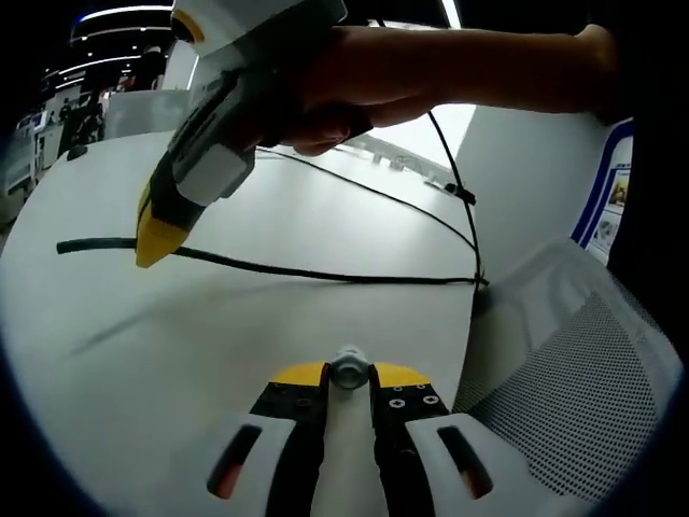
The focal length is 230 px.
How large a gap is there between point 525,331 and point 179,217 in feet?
1.172

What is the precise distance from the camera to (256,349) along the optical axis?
13.1cm

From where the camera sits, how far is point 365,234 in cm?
33.6

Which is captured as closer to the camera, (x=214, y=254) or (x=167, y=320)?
(x=167, y=320)

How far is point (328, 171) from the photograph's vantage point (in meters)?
0.609

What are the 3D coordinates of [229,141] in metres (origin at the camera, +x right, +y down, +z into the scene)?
(-0.043, -0.044, 0.066)

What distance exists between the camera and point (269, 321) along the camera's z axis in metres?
0.154

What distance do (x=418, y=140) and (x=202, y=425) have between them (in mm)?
2857

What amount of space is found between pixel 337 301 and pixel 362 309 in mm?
23

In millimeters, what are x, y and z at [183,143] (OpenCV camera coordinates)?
(-82, -59, 80)

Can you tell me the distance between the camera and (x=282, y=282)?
0.629ft

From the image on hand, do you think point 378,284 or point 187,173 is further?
point 378,284

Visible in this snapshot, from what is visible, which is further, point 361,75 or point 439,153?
point 439,153

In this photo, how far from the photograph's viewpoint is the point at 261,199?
1.033 ft

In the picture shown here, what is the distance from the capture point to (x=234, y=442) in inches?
1.73

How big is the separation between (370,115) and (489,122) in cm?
259.1

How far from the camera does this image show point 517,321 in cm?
25.0
